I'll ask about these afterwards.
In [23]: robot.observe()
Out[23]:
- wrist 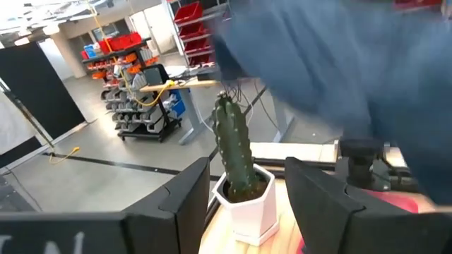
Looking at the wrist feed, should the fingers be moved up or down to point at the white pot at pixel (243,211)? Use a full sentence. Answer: In the wrist camera frame, the gripper points at the white pot at pixel (243,211) by going down.
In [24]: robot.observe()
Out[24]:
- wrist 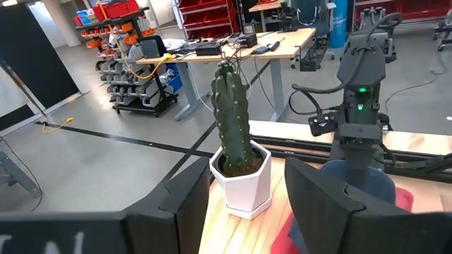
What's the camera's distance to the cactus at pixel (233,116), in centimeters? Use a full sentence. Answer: The estimated depth of the cactus at pixel (233,116) from the camera is 42 centimeters.
